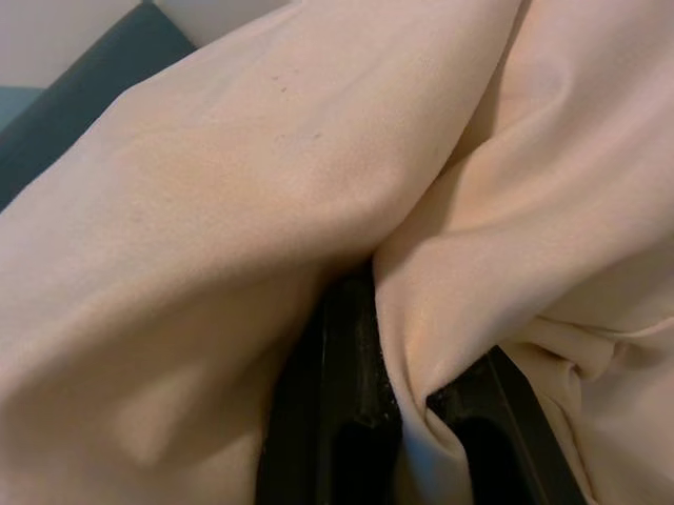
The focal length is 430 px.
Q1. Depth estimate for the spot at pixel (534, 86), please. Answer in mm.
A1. 75

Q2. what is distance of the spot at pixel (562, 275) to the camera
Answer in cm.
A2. 6.1

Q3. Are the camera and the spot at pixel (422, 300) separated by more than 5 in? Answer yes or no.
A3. No

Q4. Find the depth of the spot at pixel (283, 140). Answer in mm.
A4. 73

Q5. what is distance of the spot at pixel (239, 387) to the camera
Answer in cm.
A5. 6.8

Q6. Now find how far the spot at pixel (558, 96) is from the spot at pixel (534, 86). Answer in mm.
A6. 5

